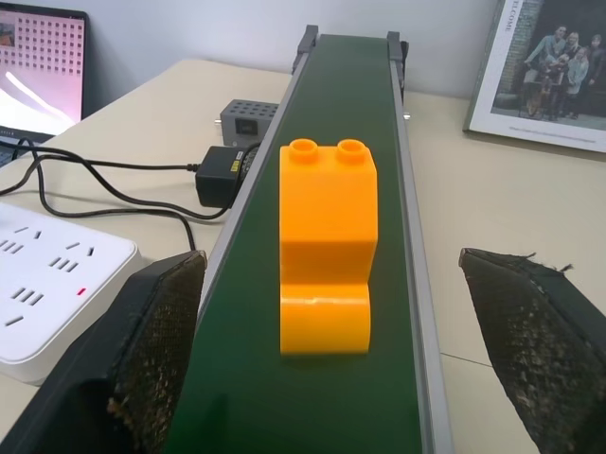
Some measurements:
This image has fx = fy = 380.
Q1. Let's figure out how wide the block is. (in meters) Just the number.
A1. 0.028

Q2. Guess how far the block is from the lens. (in meters) Just the number.
A2. 0.108

Q3. how long is the block
(in meters) Just the number.
A3. 0.067

